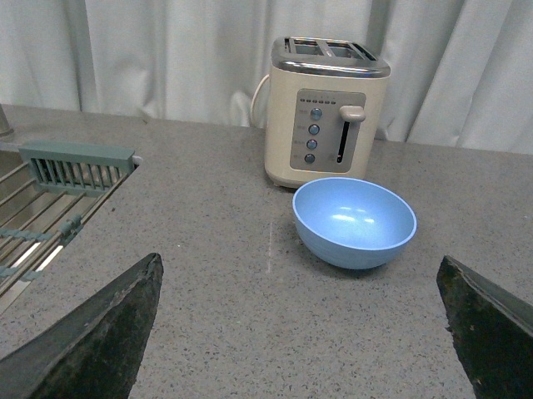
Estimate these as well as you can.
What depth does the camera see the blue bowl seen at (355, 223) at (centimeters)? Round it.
Approx. 42 cm
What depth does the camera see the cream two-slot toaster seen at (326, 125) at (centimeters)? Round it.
Approx. 42 cm
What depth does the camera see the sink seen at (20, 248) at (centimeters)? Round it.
Approx. 48 cm
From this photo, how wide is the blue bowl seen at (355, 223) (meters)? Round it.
Approx. 0.13 m
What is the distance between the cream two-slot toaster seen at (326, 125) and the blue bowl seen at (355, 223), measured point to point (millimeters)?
Approx. 130 mm
